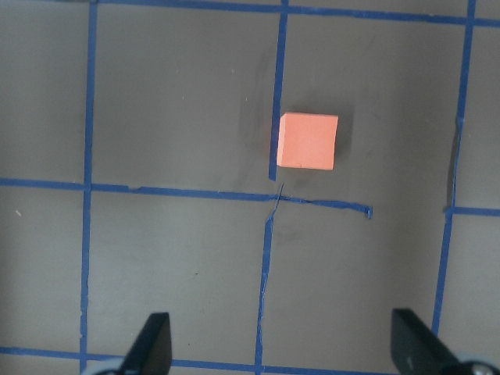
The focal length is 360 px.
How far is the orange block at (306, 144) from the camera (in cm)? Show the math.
Real size ≈ 6.0 cm
Edge pixels: (305, 167), (309, 114)
Apparent size = √((309 − 305)² + (167 − 114)²) = 53 px
Depth = focal length × real size / apparent size = 360 × 6.0 / 53 = 40.8 cm
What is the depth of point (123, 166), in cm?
48.0
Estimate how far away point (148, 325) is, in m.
0.134
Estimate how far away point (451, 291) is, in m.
0.492
